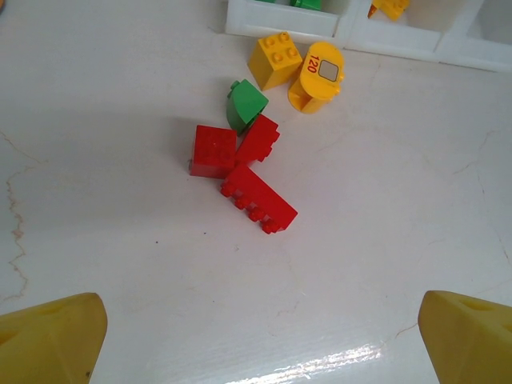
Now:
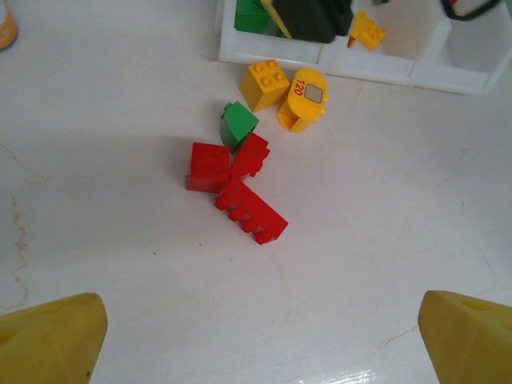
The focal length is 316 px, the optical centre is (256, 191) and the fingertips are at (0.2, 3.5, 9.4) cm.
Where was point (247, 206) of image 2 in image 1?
[254, 194]
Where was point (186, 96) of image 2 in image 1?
[191, 73]
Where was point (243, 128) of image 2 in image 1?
[251, 109]
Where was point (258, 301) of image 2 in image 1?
[264, 292]
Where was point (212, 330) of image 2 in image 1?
[216, 321]
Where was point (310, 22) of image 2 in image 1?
out of view
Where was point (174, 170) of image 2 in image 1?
[177, 154]
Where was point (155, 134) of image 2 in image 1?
[157, 114]
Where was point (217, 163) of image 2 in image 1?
[222, 148]
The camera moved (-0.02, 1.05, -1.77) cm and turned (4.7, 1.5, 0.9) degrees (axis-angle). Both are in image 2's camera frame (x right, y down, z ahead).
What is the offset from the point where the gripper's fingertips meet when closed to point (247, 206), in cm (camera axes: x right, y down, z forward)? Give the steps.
Match in image 1: (254, 194)
Lens distortion: small
Corrected for the turn = (254, 194) rotated by (-4.7, -1.5, -0.9) degrees = (246, 220)
Parallax in y = 220 - 206 = 14 px
Pixels from centre = 220 - 191 = 29 px
Depth = (focal length · move down - pixels from centre · move ahead) / parallax = (316 · 1.05 - 29 · (-1.77)) / 14 = (331.8 - (-51.33)) / 14 = 383.13 / 14 = 27.4 cm
Right of the camera = (x - centre x) · depth / focal length = (247 - 256) · 27.4 / 316 = -0.8 cm
Down from the camera = (y - centre y) · depth / focal length = (206 - 191) · 27.4 / 316 = 1.3 cm
From the fingertips = (right, down, depth) - fingertips = (-0.8, 1.3, 27.4) - (0.2, 3.5, 9.4) = (-1.0, -2.2, 18.0) cm
If I closed now, would that point be between the fingertips? no
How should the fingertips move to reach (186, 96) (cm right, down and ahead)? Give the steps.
Match in image 1: (191, 73)
Lens distortion: small
Corrected for the turn = (191, 73) rotated by (-4.7, -1.5, -0.9) degrees = (183, 102)
Parallax in y = 102 - 96 = 6 px, too small to triangulate
Estimated depth ≈ 31.5 cm
Right of the camera = (x - centre x) · depth / focal length = (186 - 256) · 31.5 / 316 = -7.0 cm
Down from the camera = (y - centre y) · depth / focal length = (96 - 191) · 31.5 / 316 = -9.5 cm
From the fingertips = (right, down, depth) - fingertips = (-7.0, -9.5, 31.5) - (0.2, 3.5, 9.4) = (-7.2, -13.0, 22.1) cm
If I closed now, would that point be between the fingertips? no
